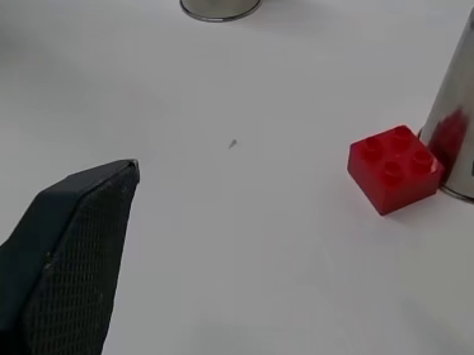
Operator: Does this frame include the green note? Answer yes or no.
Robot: No
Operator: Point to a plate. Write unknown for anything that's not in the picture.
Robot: unknown
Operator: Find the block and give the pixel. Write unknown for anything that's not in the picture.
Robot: (394, 167)
